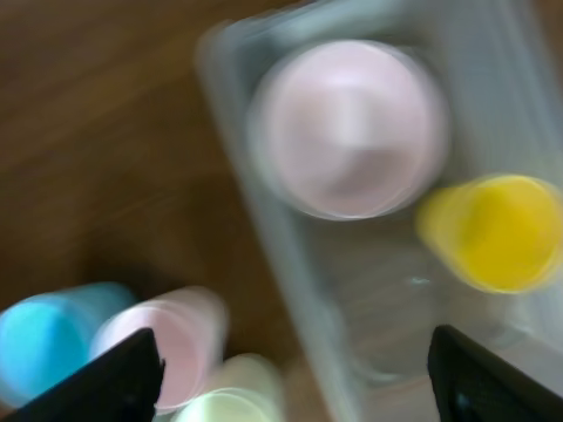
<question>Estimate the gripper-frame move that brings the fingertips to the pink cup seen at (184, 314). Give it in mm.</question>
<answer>82 mm to the left, then 113 mm down, then 140 mm forward</answer>
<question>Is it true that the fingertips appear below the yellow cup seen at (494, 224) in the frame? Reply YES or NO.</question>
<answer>YES</answer>
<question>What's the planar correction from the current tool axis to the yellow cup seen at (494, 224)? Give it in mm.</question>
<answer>119 mm to the right, then 36 mm down</answer>
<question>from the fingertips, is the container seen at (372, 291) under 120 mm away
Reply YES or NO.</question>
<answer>NO</answer>
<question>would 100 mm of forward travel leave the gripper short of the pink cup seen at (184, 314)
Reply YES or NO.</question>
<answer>YES</answer>
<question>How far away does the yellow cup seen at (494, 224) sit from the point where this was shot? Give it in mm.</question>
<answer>231 mm</answer>
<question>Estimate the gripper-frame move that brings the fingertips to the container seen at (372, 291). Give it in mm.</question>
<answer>63 mm to the right, then 136 mm down, then 198 mm forward</answer>
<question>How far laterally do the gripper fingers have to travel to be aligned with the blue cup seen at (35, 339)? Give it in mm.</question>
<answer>189 mm to the left</answer>
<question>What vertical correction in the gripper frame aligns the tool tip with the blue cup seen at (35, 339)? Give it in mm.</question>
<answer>129 mm down</answer>
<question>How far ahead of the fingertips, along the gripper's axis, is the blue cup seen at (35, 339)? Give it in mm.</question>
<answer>131 mm</answer>
